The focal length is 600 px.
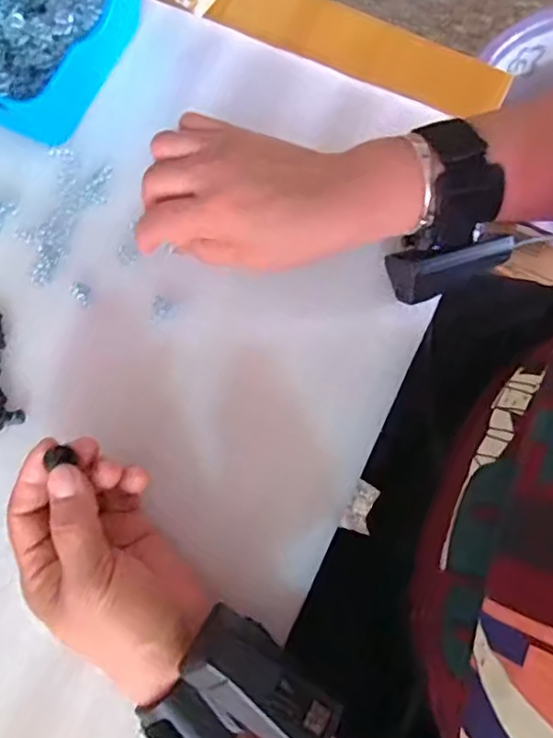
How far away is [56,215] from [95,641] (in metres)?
0.255

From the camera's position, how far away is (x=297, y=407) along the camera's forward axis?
0.366 metres

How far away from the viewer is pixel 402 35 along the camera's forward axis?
1.472ft

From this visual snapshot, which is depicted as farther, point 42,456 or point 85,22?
point 85,22

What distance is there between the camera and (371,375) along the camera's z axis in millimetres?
366

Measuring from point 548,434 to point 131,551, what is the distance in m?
0.204

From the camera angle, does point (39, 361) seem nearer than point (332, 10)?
Yes

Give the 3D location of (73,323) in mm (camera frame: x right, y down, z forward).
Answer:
(-127, -28, 362)

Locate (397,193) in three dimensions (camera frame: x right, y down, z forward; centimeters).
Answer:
(6.3, -9.3, 31.6)

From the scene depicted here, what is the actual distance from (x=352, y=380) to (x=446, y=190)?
12.1 centimetres

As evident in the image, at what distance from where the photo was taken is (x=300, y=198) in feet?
1.018

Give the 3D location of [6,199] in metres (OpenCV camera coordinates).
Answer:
(-0.178, -0.112, 0.378)

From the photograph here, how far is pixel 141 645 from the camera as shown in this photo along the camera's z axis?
273 millimetres

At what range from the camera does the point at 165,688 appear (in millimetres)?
274

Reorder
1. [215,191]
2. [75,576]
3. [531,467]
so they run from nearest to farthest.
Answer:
[531,467] < [75,576] < [215,191]

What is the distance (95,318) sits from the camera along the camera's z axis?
0.363m

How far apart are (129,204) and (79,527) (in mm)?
213

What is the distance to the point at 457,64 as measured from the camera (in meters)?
0.447

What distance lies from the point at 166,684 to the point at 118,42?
0.373 m

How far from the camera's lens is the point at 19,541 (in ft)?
0.963

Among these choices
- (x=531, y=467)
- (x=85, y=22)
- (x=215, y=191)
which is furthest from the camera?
(x=85, y=22)

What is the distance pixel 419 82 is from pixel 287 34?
11.2cm

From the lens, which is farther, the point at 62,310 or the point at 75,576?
the point at 62,310
